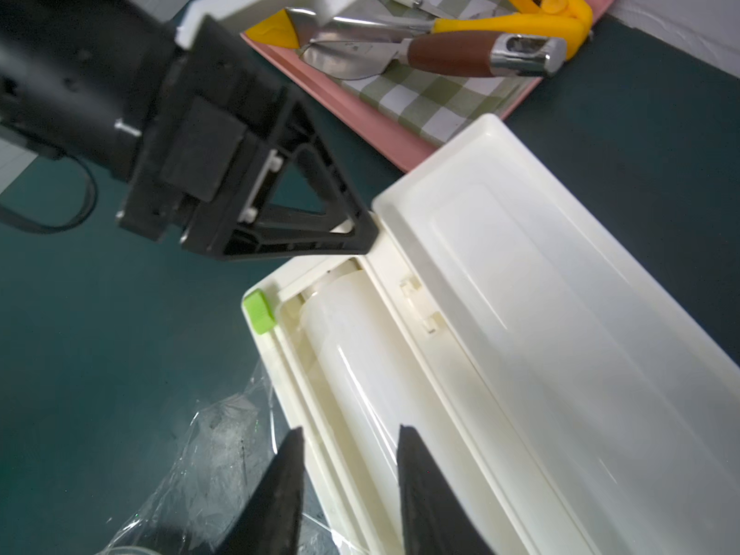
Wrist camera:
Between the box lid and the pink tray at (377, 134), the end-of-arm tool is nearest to the box lid.
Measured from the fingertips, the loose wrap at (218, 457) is 19.7 centimetres away.
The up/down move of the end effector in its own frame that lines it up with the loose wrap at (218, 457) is 14.1 centimetres down.
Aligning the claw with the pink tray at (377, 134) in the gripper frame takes 3.0 centimetres right and 6.8 centimetres up.
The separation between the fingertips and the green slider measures 9.9 centimetres.
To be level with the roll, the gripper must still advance 7.7 centimetres.
